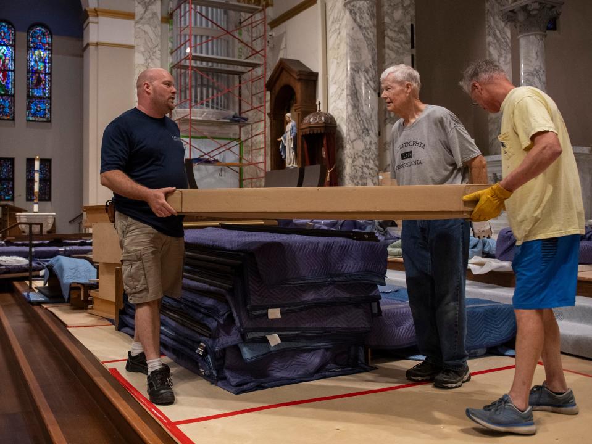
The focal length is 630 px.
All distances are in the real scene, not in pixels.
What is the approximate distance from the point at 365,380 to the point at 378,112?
880 cm

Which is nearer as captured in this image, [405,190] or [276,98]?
[405,190]

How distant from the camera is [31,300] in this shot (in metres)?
5.60

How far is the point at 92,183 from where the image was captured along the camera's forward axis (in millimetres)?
13758

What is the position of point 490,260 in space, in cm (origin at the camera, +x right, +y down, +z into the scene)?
(140, 28, 450)

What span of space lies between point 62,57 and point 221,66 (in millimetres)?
6551

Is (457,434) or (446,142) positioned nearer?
(457,434)

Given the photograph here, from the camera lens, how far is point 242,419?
233cm

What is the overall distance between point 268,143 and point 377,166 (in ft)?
13.1

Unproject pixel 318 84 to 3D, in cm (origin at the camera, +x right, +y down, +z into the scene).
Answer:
(43, -262, 1192)

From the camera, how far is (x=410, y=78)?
281 cm

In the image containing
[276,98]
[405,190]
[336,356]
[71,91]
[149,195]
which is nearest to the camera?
[405,190]

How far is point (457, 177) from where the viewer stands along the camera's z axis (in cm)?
280

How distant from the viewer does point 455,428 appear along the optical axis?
222 cm

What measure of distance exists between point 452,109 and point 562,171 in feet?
41.5

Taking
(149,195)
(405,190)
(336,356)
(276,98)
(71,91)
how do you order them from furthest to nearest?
(71,91), (276,98), (336,356), (149,195), (405,190)

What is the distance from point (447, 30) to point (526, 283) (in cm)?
1308

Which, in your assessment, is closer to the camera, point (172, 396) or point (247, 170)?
point (172, 396)

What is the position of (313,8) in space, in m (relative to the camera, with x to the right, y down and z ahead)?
(0.34, -4.12, 12.05)

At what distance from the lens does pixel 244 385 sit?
2.74 m

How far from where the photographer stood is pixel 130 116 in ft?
8.96

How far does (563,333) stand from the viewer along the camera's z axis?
3.40 meters

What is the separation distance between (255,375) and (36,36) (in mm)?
17825
